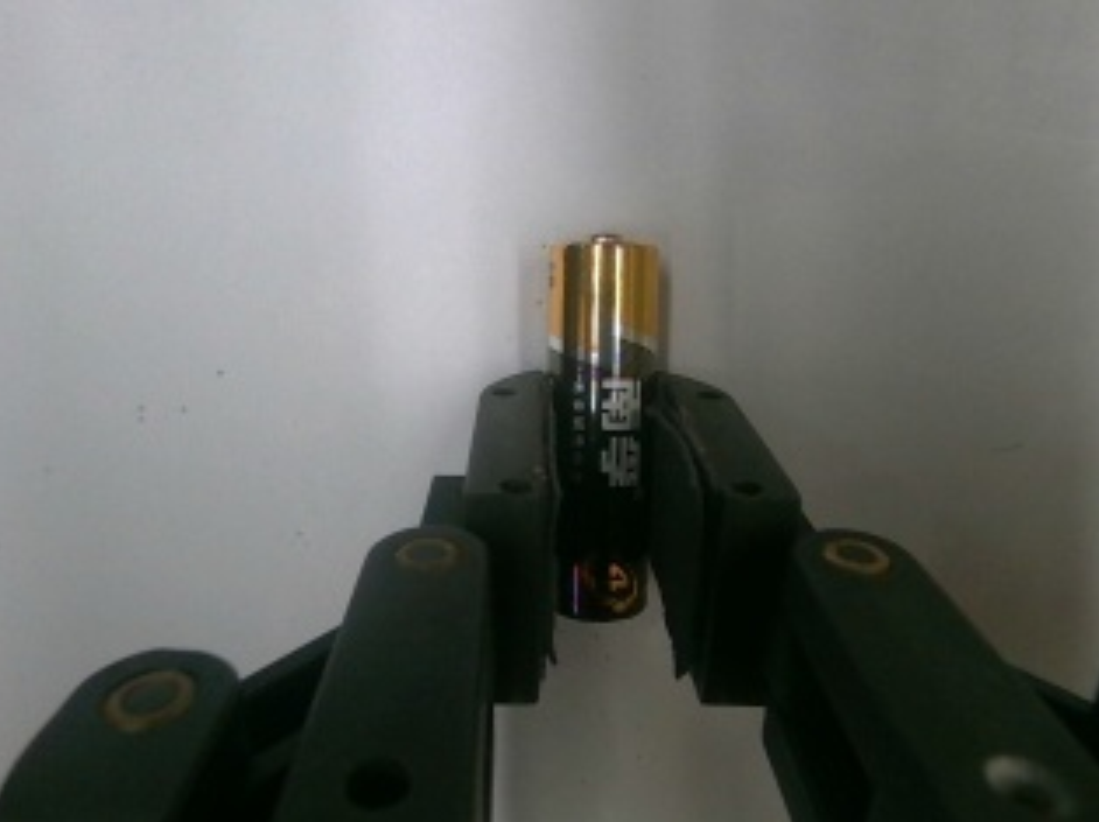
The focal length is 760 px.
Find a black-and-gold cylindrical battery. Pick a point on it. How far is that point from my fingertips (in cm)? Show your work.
Where the fingertips would meet: at (597, 464), depth ≈ 11.2 cm
Black-and-gold cylindrical battery: at (603, 271), depth ≈ 8.4 cm
Ahead = object depth - fingertip depth = 8.4 - 11.2 = -2.8 cm
Right of the fingertips ≈ -0.1 cm
Down from the fingertips ≈ -2.3 cm
Distance = √(ahead² + right² + down²) = √((-2.8)² + (-0.1)² + (-2.3)²) = 3.6 cm
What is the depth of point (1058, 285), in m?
0.107
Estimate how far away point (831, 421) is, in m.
0.110
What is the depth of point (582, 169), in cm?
10.5
